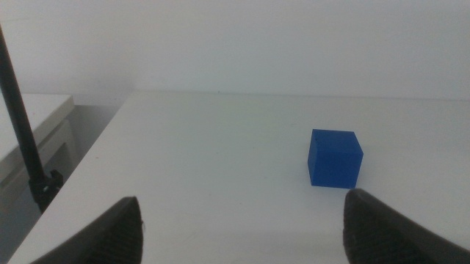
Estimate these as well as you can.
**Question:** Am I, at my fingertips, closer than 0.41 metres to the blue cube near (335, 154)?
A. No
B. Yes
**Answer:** B

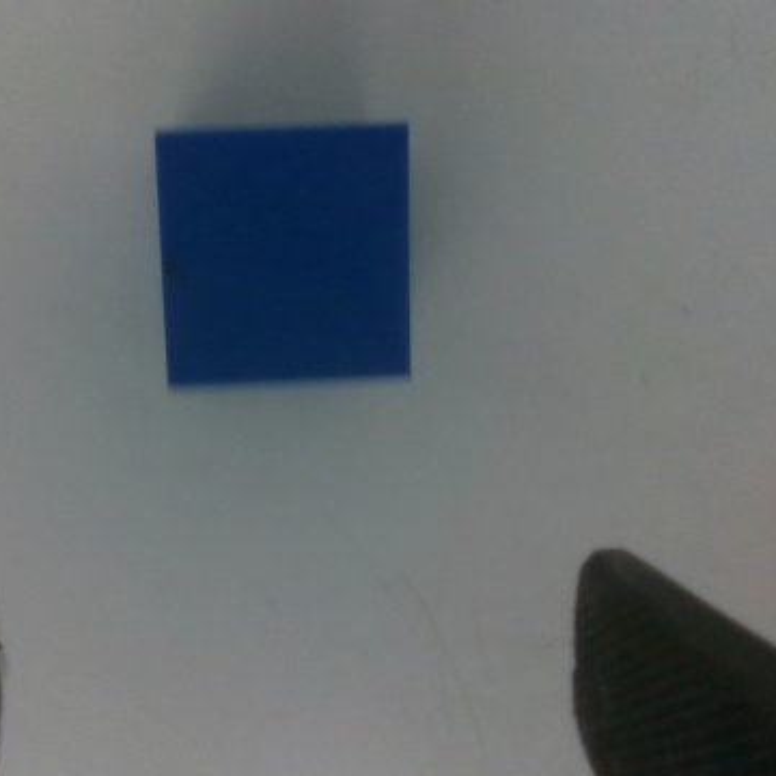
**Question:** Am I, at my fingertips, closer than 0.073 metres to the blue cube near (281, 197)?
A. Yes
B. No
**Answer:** B

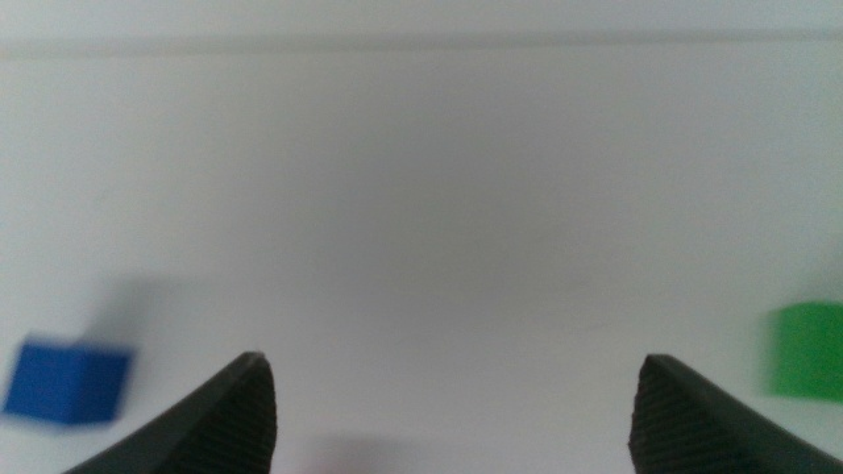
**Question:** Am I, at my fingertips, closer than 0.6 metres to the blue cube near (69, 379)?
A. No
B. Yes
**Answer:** B

